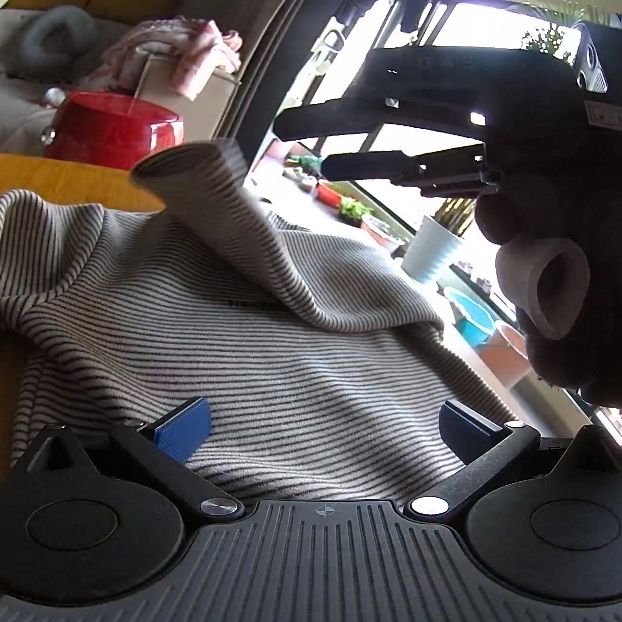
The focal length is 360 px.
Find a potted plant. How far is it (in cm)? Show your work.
Location: (438, 242)
Edge pixels: (420, 226), (461, 248)
Apparent size = √((461 − 420)² + (248 − 226)²) = 47 px
Physical size ≈ 26.4 cm
Distance = focal length × physical size ÷ apparent size = 360 × 26.4 ÷ 47 = 202.2 cm
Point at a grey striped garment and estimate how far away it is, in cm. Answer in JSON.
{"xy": [180, 299], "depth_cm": 18.7}
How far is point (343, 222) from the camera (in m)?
2.609
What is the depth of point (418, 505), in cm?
6.2
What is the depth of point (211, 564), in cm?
4.5
